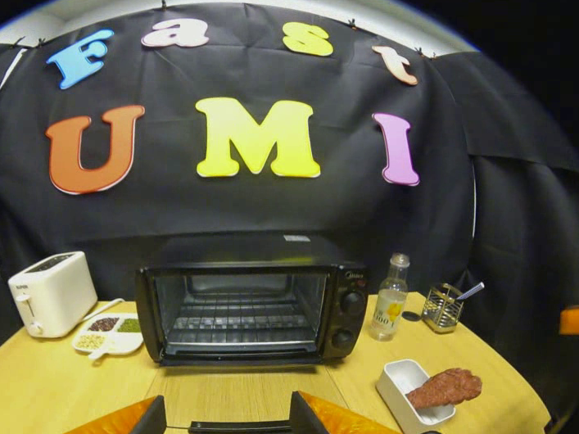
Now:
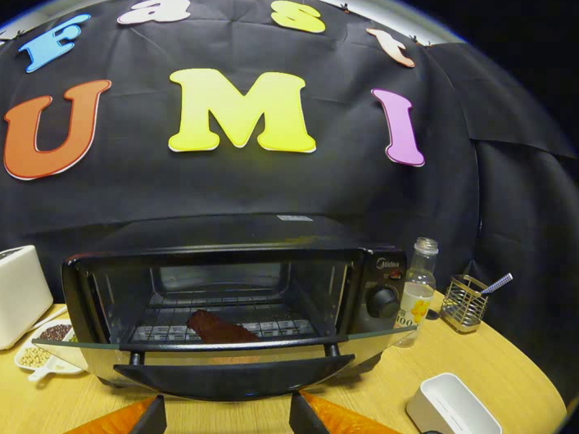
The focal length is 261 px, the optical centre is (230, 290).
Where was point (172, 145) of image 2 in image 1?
[200, 171]
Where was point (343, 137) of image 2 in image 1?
[345, 160]
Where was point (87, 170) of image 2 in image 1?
[126, 188]
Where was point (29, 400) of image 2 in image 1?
[87, 376]
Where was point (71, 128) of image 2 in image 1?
[112, 150]
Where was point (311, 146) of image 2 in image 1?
[316, 172]
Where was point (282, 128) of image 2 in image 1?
[291, 155]
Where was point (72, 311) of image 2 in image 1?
[139, 305]
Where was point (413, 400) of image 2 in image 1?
[381, 380]
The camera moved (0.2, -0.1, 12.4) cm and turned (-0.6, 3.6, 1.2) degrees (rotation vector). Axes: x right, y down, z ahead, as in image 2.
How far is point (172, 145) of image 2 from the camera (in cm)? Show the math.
In image 1: (200, 171)
Lens distortion: too large to triangulate
Depth by eye ~ 46.7 cm
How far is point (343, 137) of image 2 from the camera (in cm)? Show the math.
In image 1: (345, 160)
Lens distortion: too large to triangulate
Depth by eye ~ 48.8 cm
